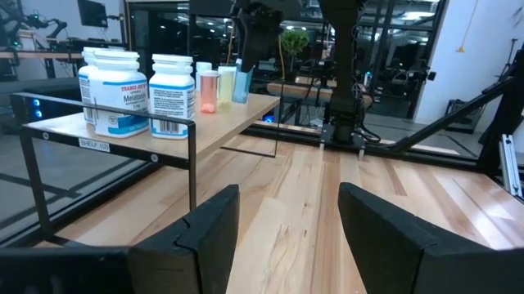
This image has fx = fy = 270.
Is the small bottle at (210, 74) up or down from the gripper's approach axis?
Go up.
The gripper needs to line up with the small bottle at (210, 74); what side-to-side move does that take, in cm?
Best guess: 9 cm left.
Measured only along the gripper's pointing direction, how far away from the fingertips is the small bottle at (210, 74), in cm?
Looks like 30 cm.
